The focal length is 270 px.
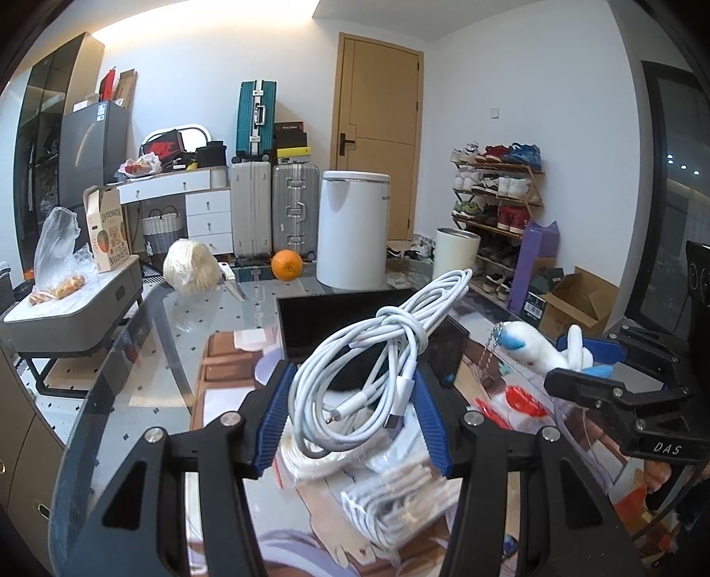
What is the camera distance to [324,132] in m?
2.140

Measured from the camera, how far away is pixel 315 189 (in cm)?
189.7

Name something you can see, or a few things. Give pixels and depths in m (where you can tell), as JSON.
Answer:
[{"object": "white bin", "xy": [355, 227], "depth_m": 0.489}, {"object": "tan door", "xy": [377, 133], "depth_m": 2.313}, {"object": "teal suitcase", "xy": [256, 118], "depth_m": 1.555}, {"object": "white cable", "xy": [391, 351]}, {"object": "tabletop", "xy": [147, 355], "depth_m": 0.287}]

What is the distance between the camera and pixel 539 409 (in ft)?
0.707

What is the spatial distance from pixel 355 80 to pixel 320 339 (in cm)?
265.3

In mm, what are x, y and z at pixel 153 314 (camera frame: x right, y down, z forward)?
(-354, 34, 385)

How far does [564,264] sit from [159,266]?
292.0cm

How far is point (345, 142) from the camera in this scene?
2.253m

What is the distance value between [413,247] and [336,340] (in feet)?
8.018

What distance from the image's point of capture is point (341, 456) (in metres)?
0.178

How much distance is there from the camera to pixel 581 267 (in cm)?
119.6

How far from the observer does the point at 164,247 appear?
171.8cm

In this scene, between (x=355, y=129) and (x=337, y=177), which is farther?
(x=355, y=129)

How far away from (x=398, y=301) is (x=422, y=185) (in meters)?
2.631

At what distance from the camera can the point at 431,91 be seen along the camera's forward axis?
6.873ft

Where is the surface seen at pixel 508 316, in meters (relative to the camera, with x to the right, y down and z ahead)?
(0.297, 0.041, 0.464)

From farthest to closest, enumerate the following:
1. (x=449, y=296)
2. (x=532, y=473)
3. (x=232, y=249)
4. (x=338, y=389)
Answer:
1. (x=232, y=249)
2. (x=338, y=389)
3. (x=449, y=296)
4. (x=532, y=473)

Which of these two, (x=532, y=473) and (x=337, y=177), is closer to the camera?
(x=532, y=473)
